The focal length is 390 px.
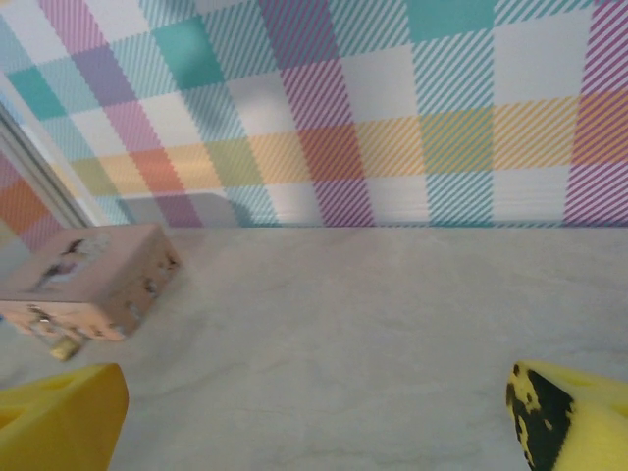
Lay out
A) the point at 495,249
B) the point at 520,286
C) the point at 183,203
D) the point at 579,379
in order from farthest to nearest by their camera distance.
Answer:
the point at 183,203 → the point at 495,249 → the point at 520,286 → the point at 579,379

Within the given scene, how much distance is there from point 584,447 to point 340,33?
1.603 ft

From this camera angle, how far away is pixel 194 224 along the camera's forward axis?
2.555 feet

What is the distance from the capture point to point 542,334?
1.297 feet

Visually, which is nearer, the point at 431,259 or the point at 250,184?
the point at 431,259

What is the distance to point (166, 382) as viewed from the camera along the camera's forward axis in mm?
479

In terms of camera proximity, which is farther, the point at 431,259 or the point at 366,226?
the point at 366,226

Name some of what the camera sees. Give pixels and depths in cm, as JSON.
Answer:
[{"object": "padlock", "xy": [64, 345], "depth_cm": 55.7}]

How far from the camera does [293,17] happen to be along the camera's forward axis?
471mm

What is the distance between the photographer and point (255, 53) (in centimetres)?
51.6

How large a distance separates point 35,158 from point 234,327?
24.12 inches

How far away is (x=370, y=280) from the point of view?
1.714 feet

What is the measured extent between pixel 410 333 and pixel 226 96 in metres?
0.420

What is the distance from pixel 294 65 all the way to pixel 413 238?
29.3 cm

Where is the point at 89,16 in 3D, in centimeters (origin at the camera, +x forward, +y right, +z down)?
(55.8, -32.1, -32.3)

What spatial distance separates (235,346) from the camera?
49.5 cm

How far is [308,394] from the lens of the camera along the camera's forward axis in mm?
413

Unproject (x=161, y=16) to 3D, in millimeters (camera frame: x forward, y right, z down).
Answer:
(523, -203, -302)
